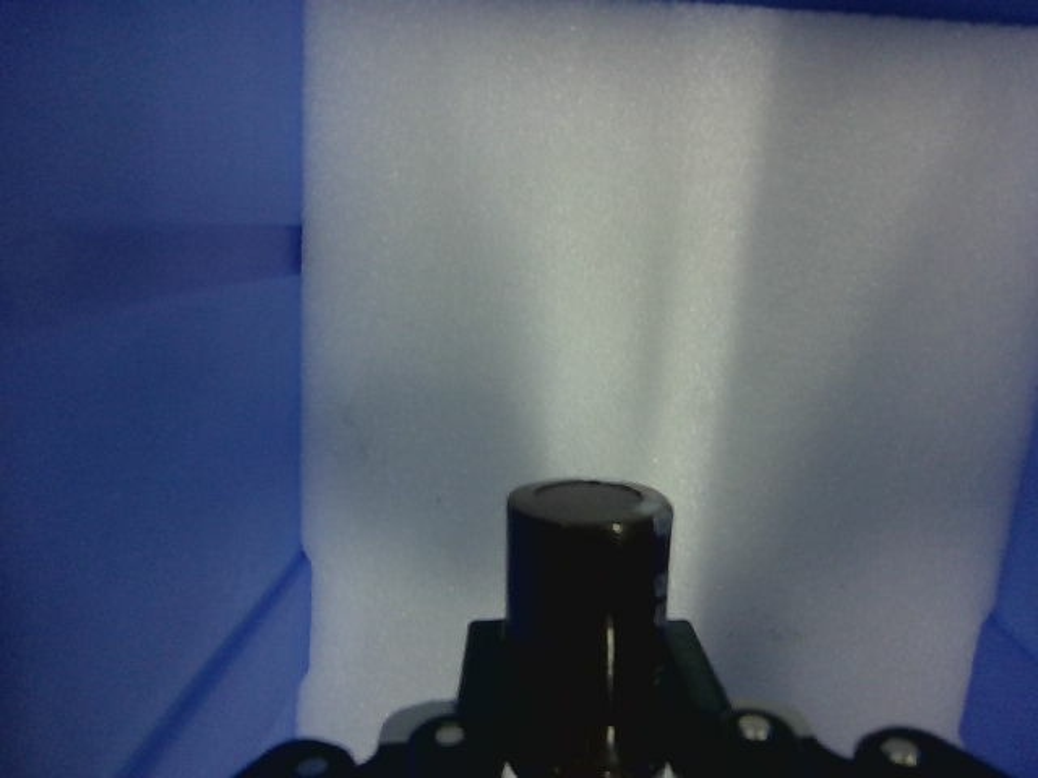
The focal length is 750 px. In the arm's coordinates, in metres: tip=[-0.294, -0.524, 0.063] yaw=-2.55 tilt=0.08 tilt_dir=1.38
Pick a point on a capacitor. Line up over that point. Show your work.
Capacitor: at (587, 616)
Where the gripper would land: (576, 565)
Error right in the image ≈ 0.001 m
Error up in the image ≈ 0.028 m, after correcting for the viewing angle (in raw pixels, the point is below the landing spot)
Image right, in the arm's axes = (cos(yaw), sin(yaw)) = (cos(-2.55), sin(-2.55)) = (-0.830, -0.558)
Image up, in the arm's axes = (-sin(yaw), cos(yaw)) = (0.558, -0.830)
Move = error right × image right + error up × image up = 0.001 × (-0.830, -0.558) + 0.028 × (0.558, -0.830) = (0.015, -0.024) m
New position = tip + move = (-0.294, -0.524) + (0.015, -0.024) = (-0.279, -0.548) m
Length of the move = √(0.015² + (-0.024)²) = 0.028 m
Already lined up (within 0.02 m)? 0.028 ≥ 0.02, so no
